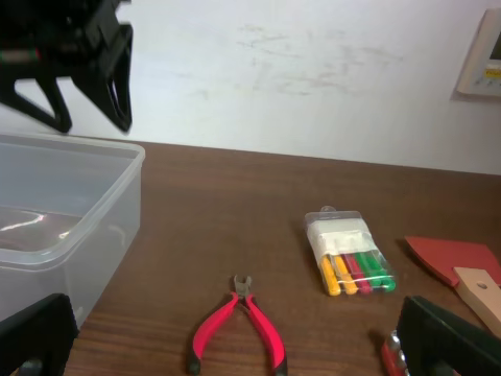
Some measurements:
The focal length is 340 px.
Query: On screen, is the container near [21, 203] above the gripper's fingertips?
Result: yes
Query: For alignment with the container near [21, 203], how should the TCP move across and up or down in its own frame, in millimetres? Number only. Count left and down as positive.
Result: [257, 115]
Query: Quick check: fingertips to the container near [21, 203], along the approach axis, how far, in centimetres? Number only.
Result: 28.7
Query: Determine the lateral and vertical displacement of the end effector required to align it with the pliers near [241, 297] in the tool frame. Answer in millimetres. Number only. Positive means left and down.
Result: [-7, 150]
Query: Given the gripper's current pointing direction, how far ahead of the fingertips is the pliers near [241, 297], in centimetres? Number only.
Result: 17.0
